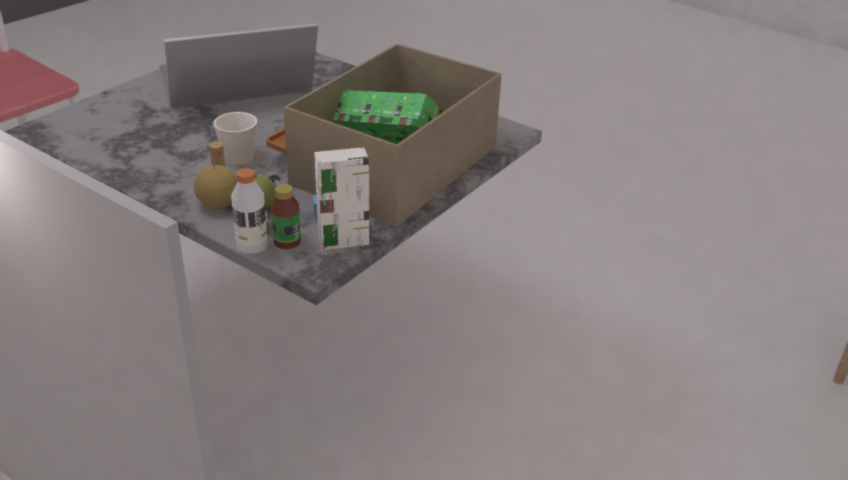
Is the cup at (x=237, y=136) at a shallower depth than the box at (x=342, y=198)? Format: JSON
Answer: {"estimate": false}
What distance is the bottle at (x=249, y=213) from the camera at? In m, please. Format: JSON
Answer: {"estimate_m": 1.58}
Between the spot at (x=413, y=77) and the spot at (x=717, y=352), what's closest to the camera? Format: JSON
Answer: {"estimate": "spot at (x=413, y=77)"}
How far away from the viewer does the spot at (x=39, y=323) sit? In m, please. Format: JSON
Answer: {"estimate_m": 1.58}
